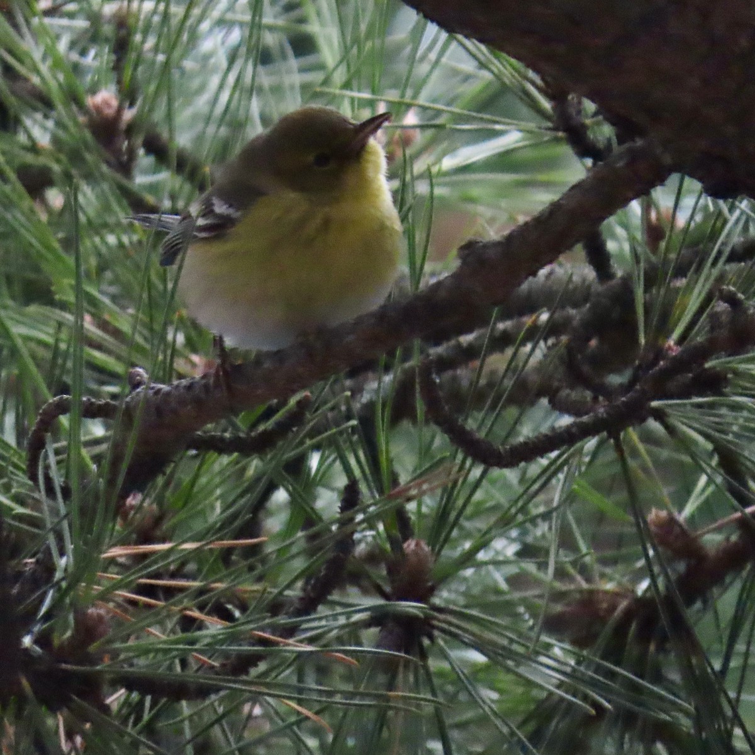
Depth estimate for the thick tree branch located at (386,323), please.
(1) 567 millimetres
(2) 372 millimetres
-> 2
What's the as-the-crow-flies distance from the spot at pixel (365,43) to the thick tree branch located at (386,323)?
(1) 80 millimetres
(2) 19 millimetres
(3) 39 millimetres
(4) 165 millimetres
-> 4
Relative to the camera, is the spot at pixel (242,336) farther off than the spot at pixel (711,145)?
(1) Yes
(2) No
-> 1
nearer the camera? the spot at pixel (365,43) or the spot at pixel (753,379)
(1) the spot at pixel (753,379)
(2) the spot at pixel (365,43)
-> 1
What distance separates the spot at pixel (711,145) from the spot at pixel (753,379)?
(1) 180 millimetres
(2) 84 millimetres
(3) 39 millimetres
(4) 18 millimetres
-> 2
